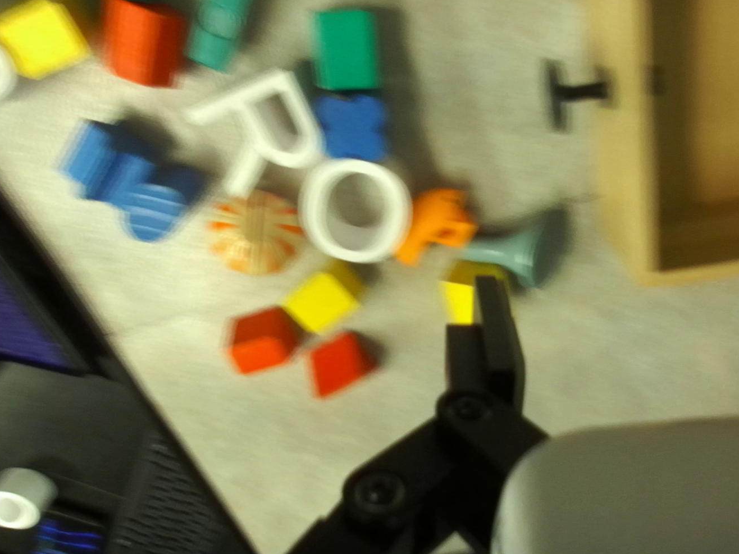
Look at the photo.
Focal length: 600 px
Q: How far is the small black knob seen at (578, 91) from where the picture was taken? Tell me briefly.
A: It's about 258mm away.
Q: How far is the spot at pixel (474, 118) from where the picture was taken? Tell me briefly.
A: It's about 373mm away.
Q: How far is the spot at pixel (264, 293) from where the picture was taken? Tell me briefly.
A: It's about 447mm away.
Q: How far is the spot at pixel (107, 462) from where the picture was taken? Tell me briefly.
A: It's about 806mm away.
